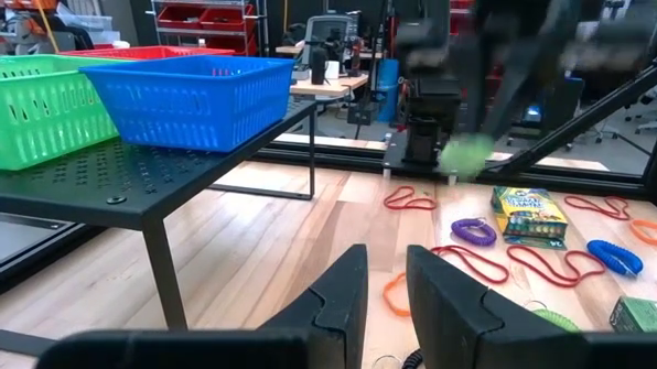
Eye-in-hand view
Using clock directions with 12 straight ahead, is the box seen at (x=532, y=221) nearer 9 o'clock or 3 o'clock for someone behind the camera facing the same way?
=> 3 o'clock.
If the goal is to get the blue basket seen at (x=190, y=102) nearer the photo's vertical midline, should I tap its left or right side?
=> Left.
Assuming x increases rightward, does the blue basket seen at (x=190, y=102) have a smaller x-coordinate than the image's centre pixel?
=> Yes.
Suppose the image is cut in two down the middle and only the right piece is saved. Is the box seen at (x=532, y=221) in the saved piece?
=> Yes.
